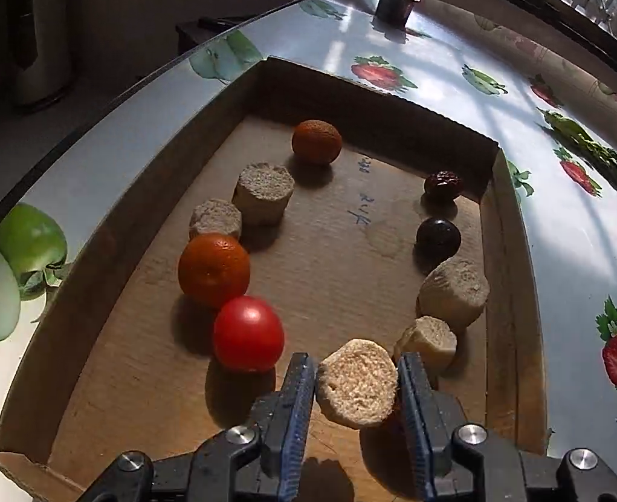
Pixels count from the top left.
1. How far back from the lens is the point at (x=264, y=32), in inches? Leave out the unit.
13.3
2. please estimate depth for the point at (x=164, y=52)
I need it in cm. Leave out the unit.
138.0
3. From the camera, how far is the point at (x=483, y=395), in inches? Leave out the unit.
6.5
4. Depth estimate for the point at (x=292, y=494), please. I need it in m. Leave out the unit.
0.068
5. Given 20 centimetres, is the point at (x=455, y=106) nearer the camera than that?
No.
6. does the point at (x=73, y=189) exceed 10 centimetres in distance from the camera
Yes.
